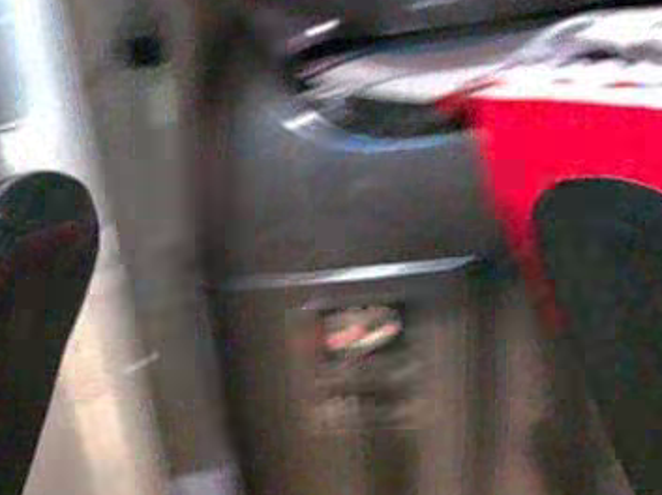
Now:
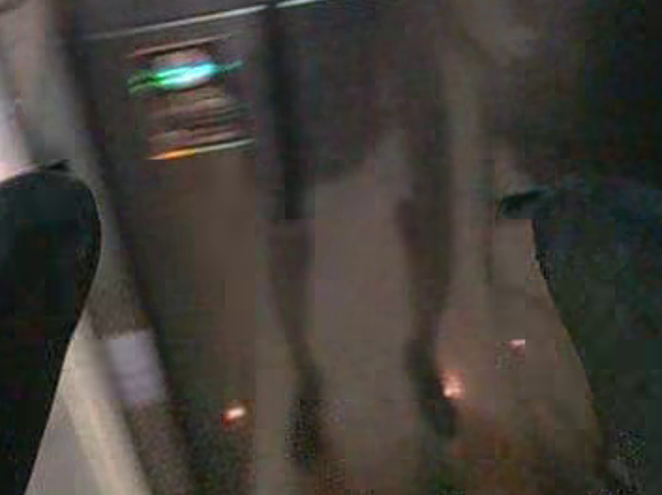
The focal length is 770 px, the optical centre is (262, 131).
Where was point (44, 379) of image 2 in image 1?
on the gripper
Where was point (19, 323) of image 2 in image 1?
on the gripper
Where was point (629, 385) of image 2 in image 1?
on the gripper
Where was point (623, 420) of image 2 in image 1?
on the gripper
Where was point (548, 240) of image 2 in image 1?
on the gripper
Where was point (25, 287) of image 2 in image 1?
on the gripper
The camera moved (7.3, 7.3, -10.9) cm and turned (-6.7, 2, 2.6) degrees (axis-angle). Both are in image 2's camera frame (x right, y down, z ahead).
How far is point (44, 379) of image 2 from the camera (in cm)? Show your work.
Match in image 1: it moves with the camera, so can't triangulate
Depth: about 8.3 cm
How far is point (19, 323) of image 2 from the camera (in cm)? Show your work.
Match in image 1: it moves with the camera, so can't triangulate
Depth: about 7.6 cm
